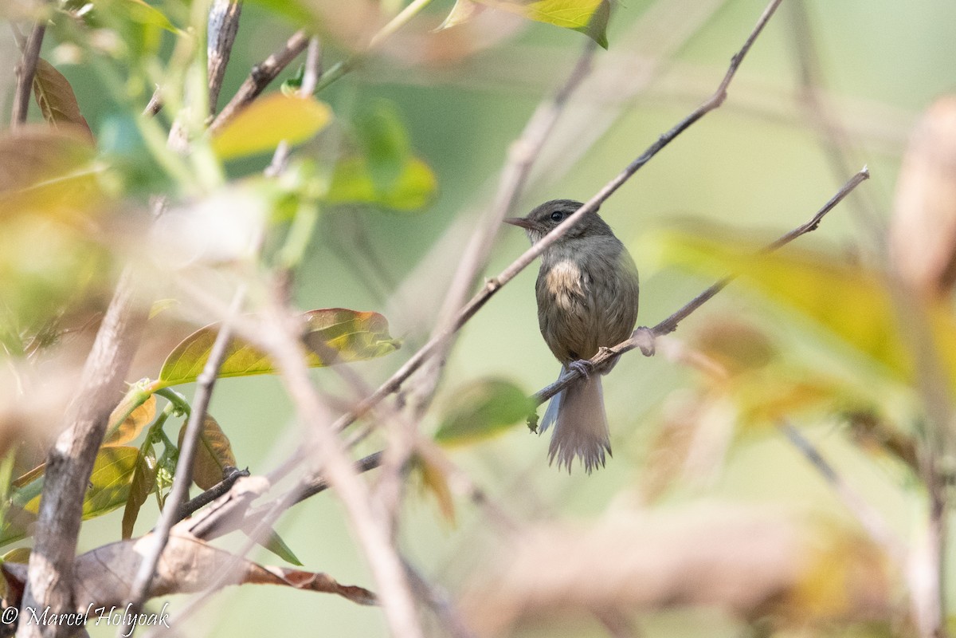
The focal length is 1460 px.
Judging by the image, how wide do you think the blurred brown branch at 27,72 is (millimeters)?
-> 7 mm
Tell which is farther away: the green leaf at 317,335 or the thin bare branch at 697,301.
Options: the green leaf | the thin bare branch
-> the thin bare branch
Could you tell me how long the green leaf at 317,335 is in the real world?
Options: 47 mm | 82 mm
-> 82 mm
